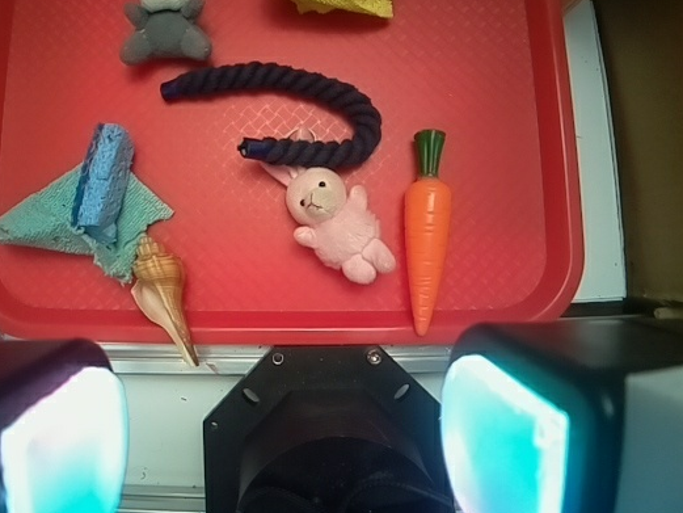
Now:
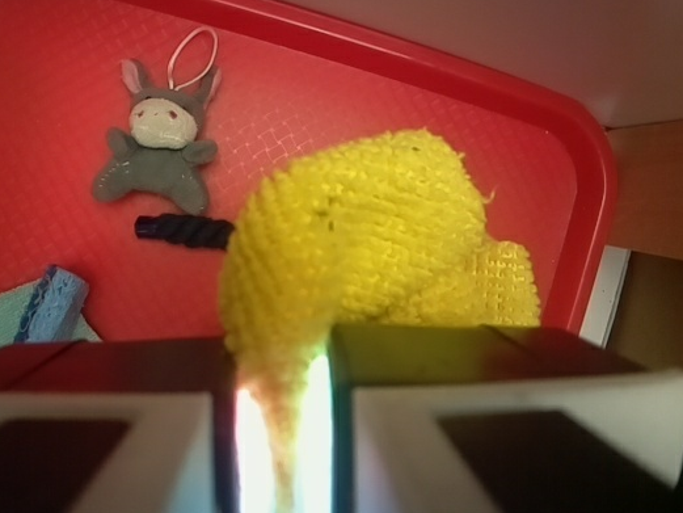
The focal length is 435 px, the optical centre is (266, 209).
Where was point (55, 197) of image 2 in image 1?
[95, 90]
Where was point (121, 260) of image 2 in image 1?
[155, 125]
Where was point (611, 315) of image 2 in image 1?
[604, 81]
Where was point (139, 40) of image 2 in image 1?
out of view
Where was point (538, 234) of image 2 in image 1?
[503, 23]
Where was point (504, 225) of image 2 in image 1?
[468, 22]
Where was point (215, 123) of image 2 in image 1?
[205, 4]
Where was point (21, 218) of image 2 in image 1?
[71, 113]
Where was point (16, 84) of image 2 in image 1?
[52, 19]
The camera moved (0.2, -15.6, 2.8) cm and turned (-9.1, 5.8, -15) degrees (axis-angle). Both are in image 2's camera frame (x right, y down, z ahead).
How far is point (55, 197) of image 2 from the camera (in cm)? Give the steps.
Same point in image 1: (95, 90)
Lens distortion: small
With the camera's turn undone = (95, 90) rotated by (9.1, -5.8, 15) degrees = (80, -47)
Shift in y = -47 − 197 = -244 px
Pixels from centre = -47 − 209 = -256 px
Depth = (focal length × move down − pixels from centre × move ahead) / shift = (435 × (-15.6) − (-256) × 2.8) / (-244) = (-6786 − (-716.8)) / (-244) = -6069.2 / (-244) = 24.9 cm
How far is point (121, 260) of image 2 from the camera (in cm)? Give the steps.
Same point in image 1: (155, 125)
Lens distortion: small
With the camera's turn undone = (155, 125) rotated by (9.1, -5.8, 15) degrees = (138, 13)
Shift in y = 13 − 260 = -247 px
Pixels from centre = 13 − 209 = -196 px
Depth = (focal length × move down − pixels from centre × move ahead) / shift = (435 × (-15.6) − (-196) × 2.8) / (-247) = (-6786 − (-548.8)) / (-247) = -6237.2 / (-247) = 25.3 cm
